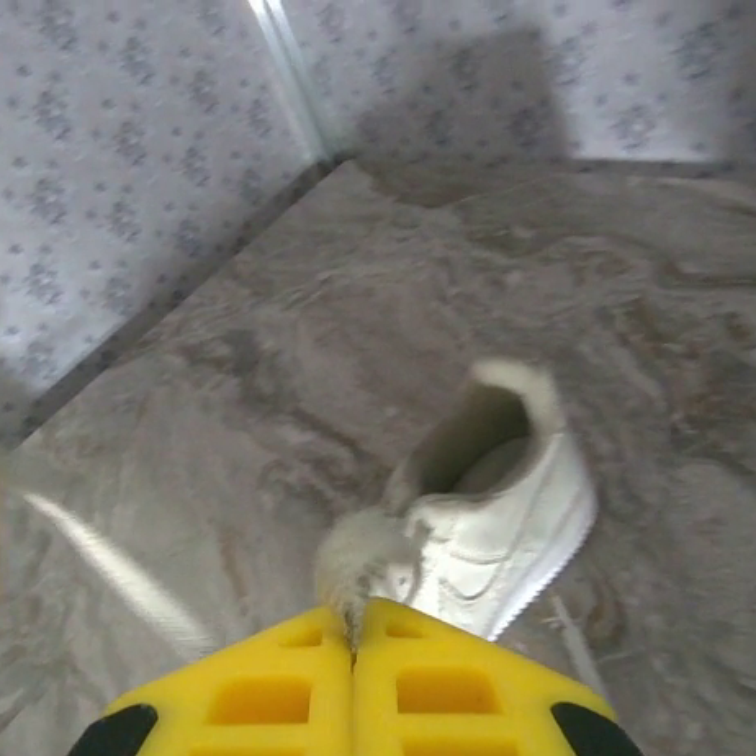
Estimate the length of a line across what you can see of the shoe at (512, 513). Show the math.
Physical size: about 10.7 cm
Endpoints: (419, 444), (571, 557)
Apparent size = sqrt((571 - 419)^2 + (557 - 444)^2) = 189 px
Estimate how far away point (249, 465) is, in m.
0.517
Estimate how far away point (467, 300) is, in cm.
56.3
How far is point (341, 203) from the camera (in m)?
0.782
